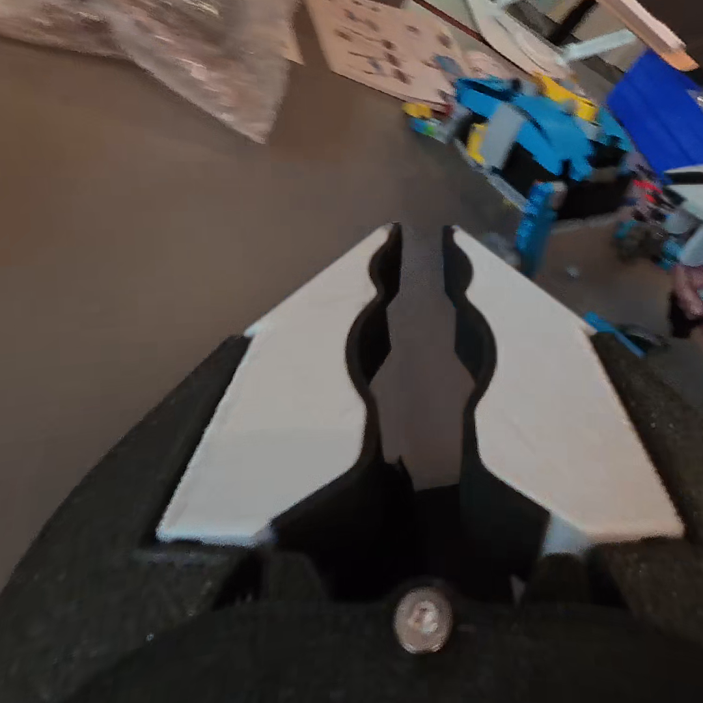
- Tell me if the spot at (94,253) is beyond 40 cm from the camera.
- No
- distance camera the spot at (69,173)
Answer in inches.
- 8.3 in
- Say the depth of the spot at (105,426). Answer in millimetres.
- 176 mm
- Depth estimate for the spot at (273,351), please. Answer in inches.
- 3.7 in
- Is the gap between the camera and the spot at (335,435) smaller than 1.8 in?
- No
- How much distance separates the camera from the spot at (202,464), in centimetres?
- 7.8 cm
